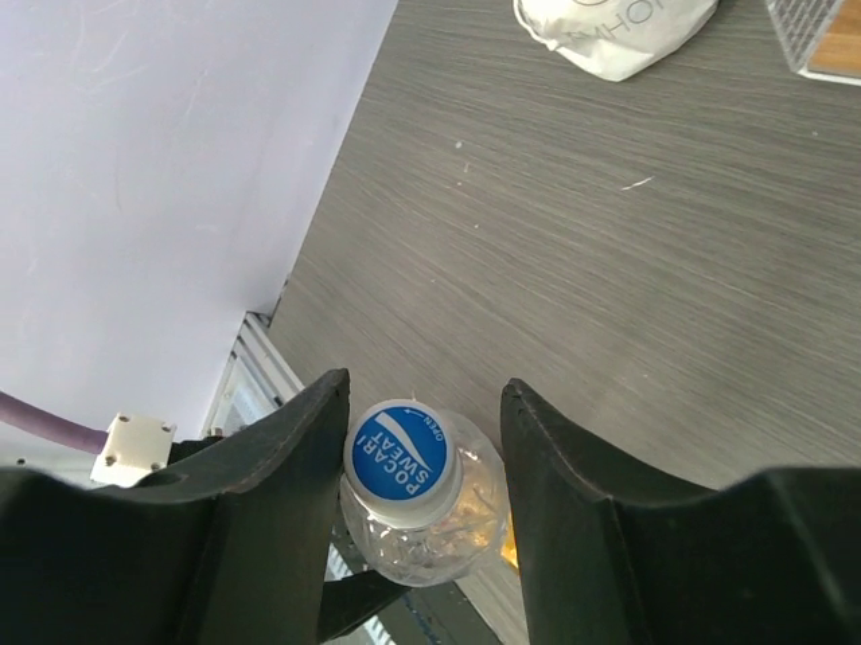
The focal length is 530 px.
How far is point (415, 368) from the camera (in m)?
0.544
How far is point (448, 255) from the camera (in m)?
0.531
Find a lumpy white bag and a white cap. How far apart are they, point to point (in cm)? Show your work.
Lumpy white bag: pixel (611, 39), depth ~ 37.4 cm
White cap: pixel (401, 462), depth ~ 13.4 cm
Difference across the image ~ 27.4 cm
Depth difference = 37.4 - 13.4 = 24.0 cm
Total distance = sqrt(difference across the image**2 + depth difference**2) = sqrt(27.4**2 + 24.0**2) = 36.4 cm
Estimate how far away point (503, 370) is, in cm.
46.5
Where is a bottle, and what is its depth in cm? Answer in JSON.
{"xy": [423, 483], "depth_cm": 13.2}
